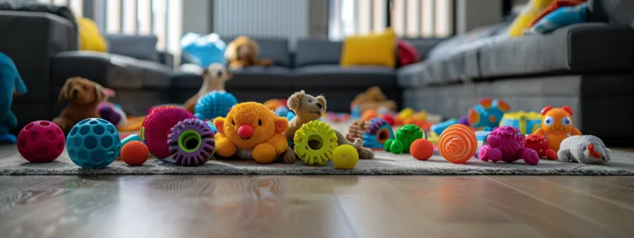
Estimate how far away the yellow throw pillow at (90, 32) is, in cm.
370.9
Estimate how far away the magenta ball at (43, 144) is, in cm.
134.6
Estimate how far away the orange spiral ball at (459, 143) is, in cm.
136.3
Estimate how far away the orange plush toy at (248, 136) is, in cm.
138.5
